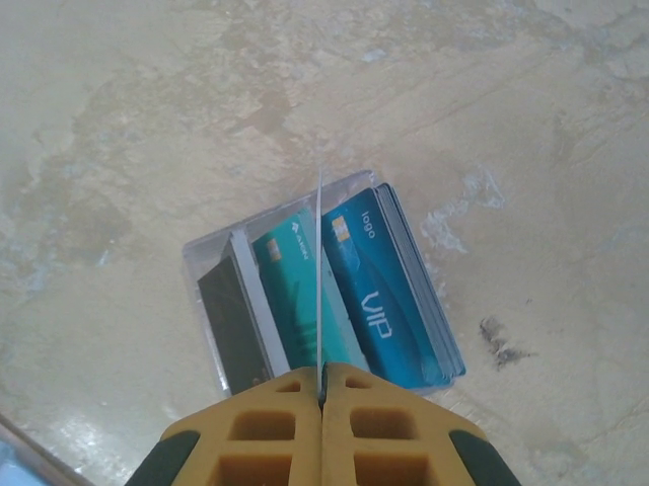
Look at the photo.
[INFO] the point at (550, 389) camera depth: 226 millimeters
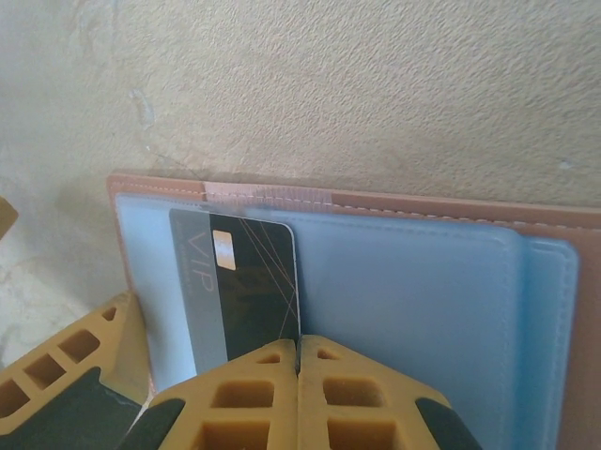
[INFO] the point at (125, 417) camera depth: 131 millimeters
